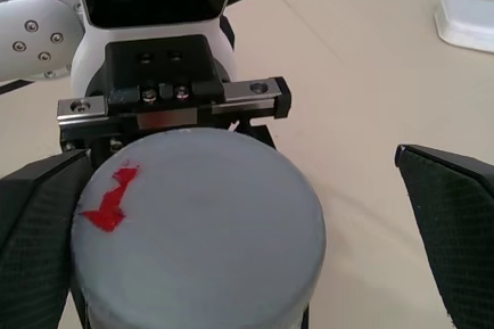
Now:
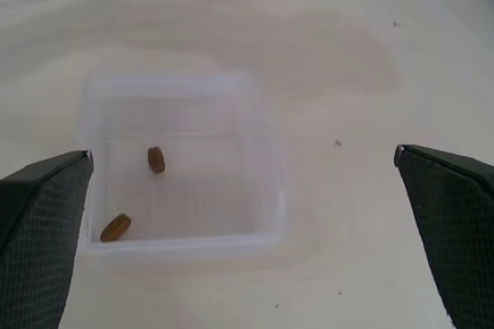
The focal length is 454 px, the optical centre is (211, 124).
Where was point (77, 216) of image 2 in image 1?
on the gripper
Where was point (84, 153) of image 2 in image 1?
on the gripper
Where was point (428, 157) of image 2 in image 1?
on the gripper
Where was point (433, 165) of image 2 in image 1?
on the gripper
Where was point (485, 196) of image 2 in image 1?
on the gripper
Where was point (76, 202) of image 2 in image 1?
on the gripper
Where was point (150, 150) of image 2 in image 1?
out of view
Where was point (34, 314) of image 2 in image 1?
on the gripper
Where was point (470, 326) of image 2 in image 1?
on the gripper
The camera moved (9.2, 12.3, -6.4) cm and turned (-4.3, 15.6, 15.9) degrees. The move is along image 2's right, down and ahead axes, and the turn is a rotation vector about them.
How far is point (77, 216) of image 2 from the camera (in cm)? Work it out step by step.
Match in image 1: it moves with the camera, so can't triangulate
Depth by eye ≈ 9.5 cm
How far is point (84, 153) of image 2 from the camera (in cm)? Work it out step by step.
Match in image 1: it moves with the camera, so can't triangulate
Depth by eye ≈ 10.3 cm
